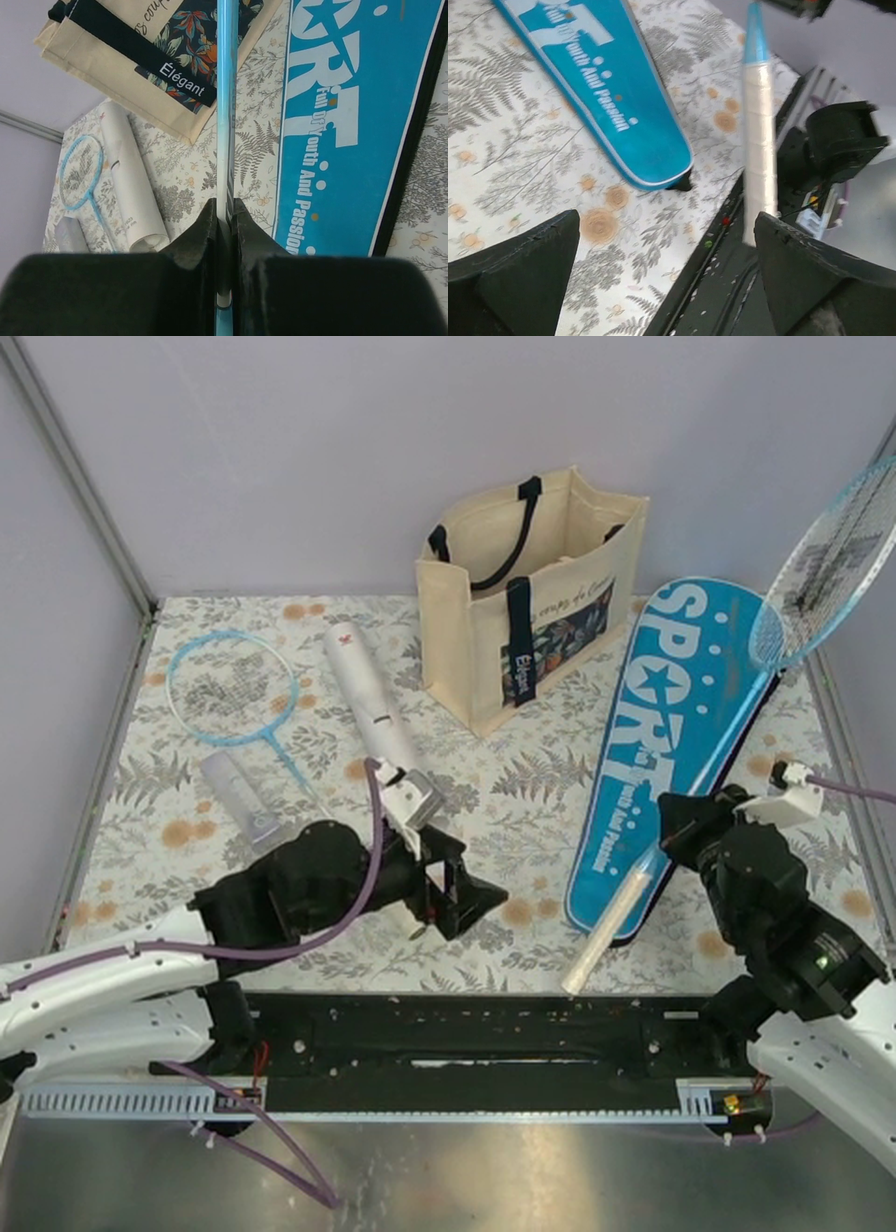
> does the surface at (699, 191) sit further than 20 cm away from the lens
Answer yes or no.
Yes.
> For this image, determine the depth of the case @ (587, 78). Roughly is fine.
42 cm.
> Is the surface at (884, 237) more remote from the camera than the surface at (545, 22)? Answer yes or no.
Yes.
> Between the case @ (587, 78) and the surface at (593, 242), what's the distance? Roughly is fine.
21 cm.
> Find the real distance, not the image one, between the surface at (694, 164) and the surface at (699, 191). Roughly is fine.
4 cm.
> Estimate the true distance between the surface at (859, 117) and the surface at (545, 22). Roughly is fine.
43 cm.
